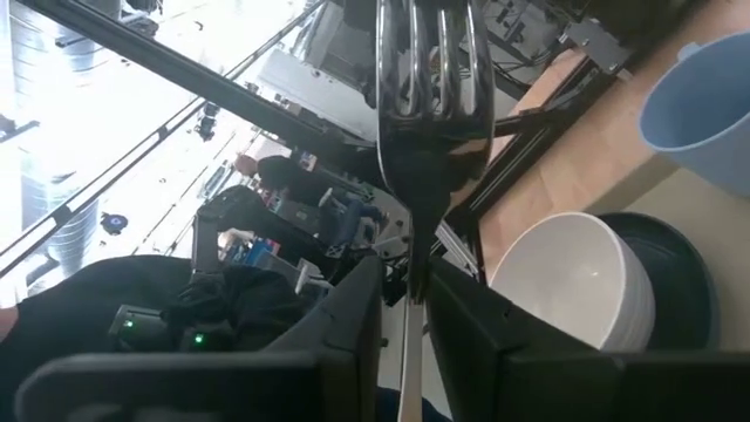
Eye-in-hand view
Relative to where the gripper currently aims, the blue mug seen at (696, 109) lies 23 cm right and 3 cm up.
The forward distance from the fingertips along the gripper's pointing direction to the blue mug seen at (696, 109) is 20 cm.
